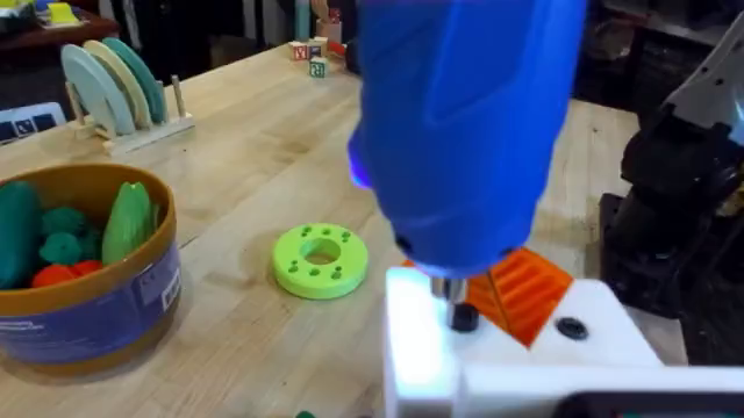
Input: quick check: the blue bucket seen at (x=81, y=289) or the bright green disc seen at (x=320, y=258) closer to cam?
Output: the blue bucket
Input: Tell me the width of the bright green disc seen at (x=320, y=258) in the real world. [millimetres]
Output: ~84 millimetres
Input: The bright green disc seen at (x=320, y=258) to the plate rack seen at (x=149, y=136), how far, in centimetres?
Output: ~31.6 centimetres
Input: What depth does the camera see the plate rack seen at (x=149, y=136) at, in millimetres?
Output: ~552 millimetres
